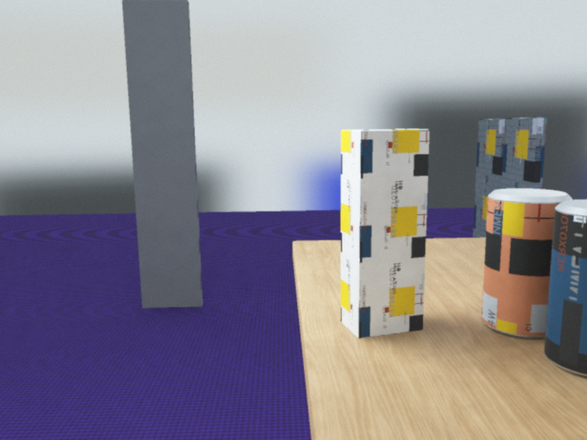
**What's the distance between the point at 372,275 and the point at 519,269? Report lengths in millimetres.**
120

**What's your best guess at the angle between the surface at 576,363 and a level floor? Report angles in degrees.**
90

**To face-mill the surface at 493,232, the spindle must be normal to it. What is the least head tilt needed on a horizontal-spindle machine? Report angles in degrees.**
0

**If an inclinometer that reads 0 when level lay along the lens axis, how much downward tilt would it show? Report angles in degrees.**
10

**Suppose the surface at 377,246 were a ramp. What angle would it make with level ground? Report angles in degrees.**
90

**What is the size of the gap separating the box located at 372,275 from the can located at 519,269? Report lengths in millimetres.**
56

